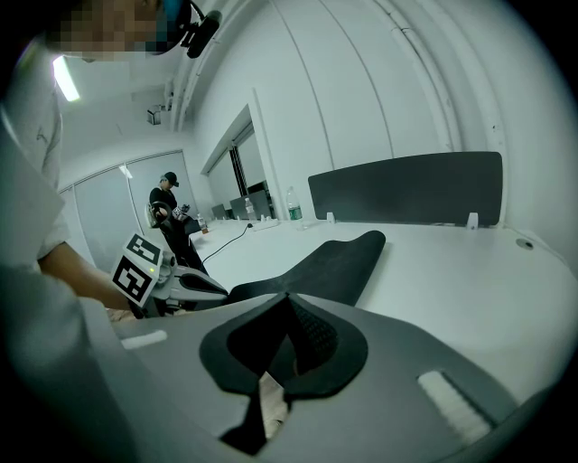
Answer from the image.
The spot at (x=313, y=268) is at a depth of 0.3 meters.
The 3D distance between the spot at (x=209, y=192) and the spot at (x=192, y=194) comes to 0.3 meters.
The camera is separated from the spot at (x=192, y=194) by 2.4 meters.
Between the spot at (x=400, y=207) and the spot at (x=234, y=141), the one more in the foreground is the spot at (x=400, y=207).
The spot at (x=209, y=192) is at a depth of 2.6 meters.
